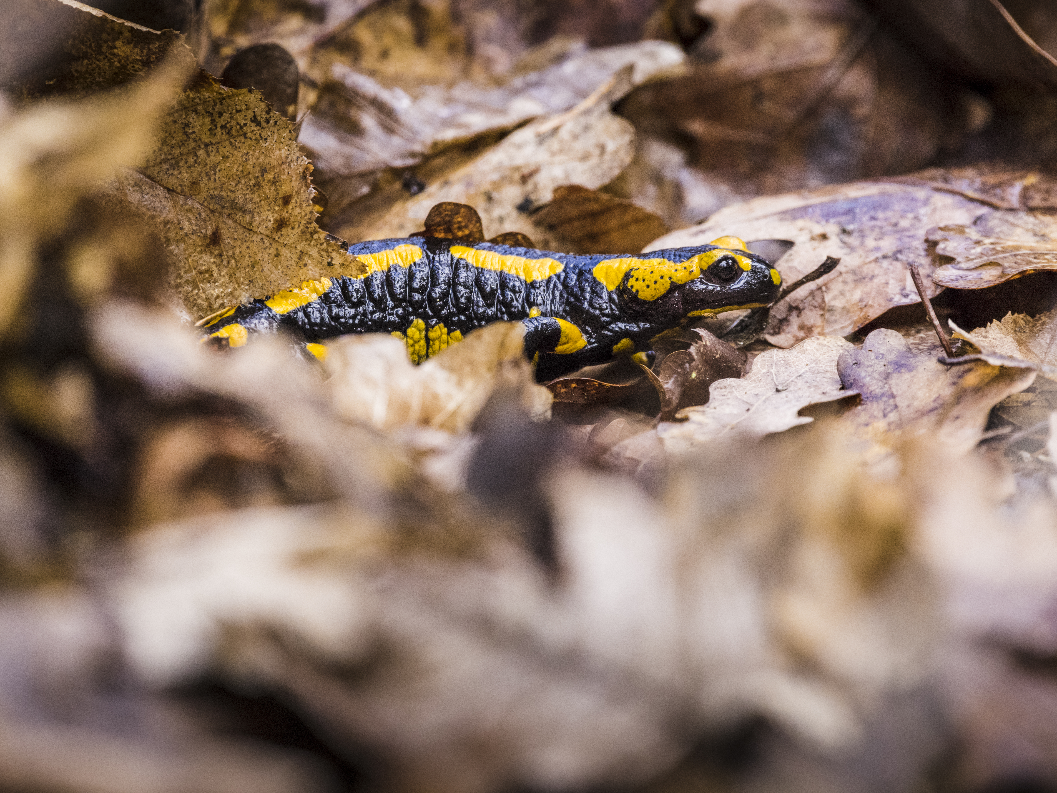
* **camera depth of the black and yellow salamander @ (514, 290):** 18 cm
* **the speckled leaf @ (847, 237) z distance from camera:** 16 cm
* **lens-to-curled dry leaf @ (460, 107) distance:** 20 cm
